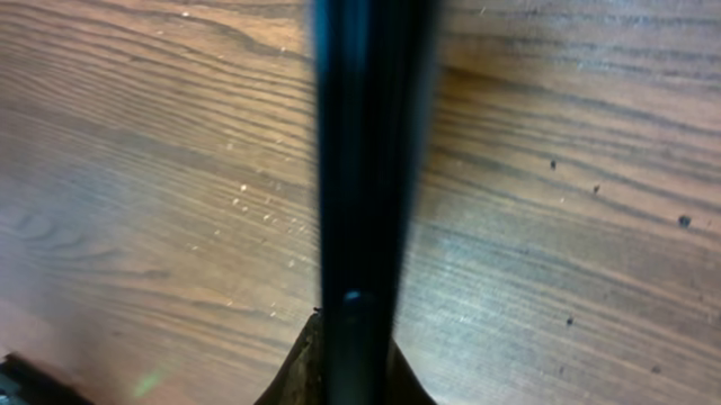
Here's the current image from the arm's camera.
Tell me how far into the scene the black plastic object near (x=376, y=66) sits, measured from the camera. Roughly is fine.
15 centimeters.

